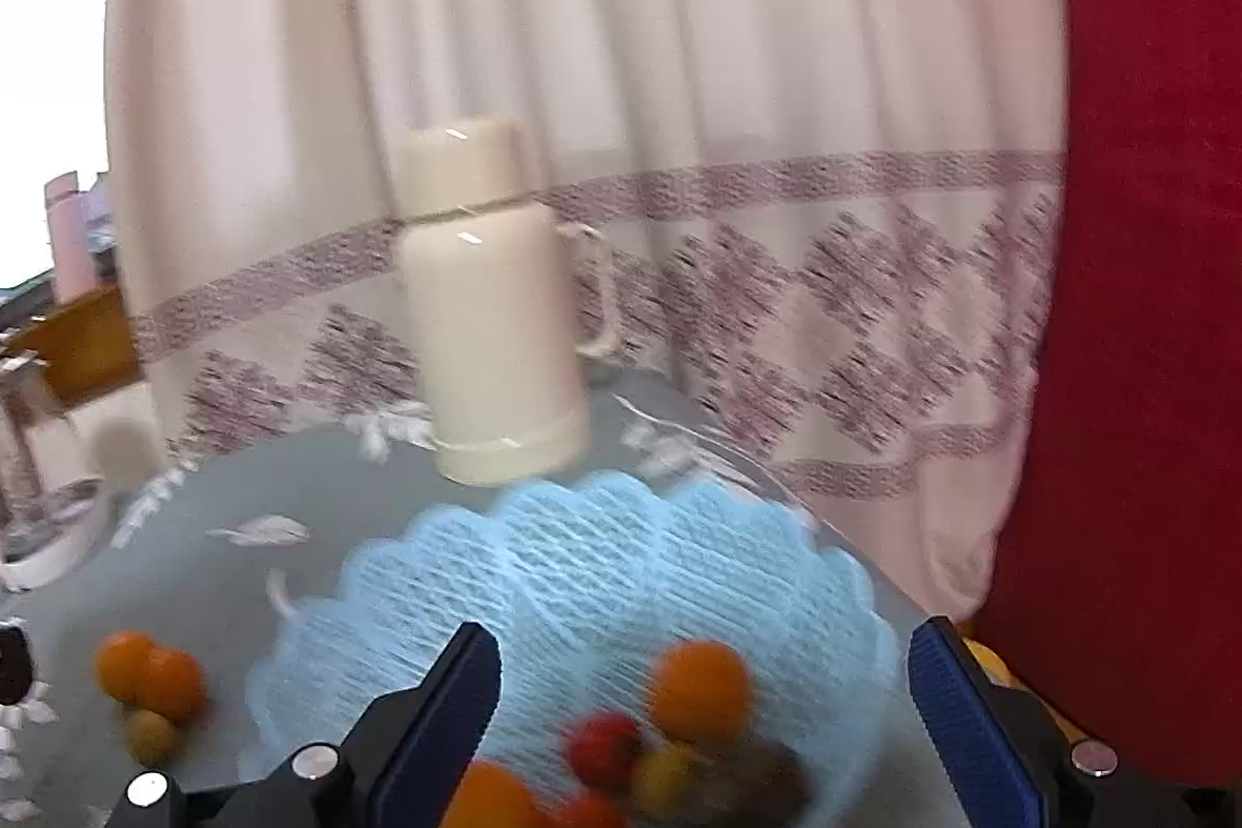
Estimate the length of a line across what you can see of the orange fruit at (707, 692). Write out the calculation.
Physical size ≈ 3.5 cm
Endpoints: (648, 692), (753, 692)
Size in the image = 753 - 648 = 105 px
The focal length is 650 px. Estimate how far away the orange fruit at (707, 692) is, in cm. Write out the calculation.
Distance from the camera = focal length * physical size / size in the image = 650 * 3.5 / 105 = 21.7 cm
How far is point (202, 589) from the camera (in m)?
0.319
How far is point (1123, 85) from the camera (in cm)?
71.2
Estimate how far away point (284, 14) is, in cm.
43.4
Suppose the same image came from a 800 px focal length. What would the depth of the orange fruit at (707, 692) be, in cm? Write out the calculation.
Distance from the camera = focal length * physical size / size in the image = 800 * 3.5 / 105 = 26.7 cm
